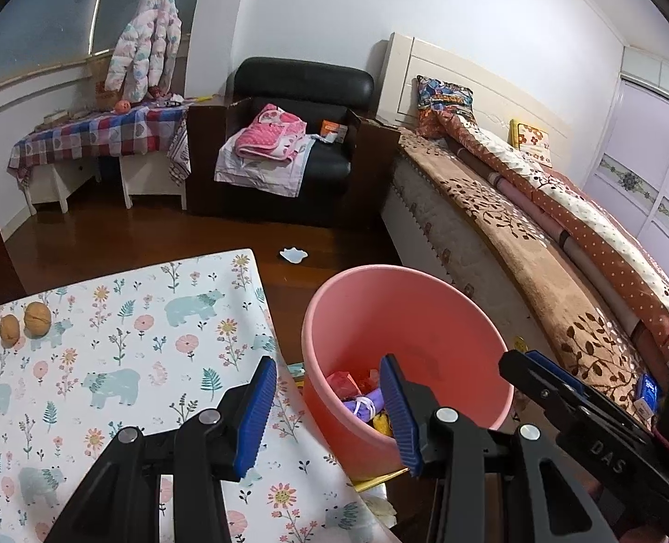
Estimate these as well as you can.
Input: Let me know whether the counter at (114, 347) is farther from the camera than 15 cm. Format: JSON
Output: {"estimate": true}
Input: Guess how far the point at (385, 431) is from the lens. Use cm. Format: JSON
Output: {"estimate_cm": 33.1}
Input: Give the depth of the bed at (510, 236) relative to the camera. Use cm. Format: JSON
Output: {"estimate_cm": 59.4}
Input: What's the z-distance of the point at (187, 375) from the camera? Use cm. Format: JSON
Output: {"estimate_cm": 21.8}
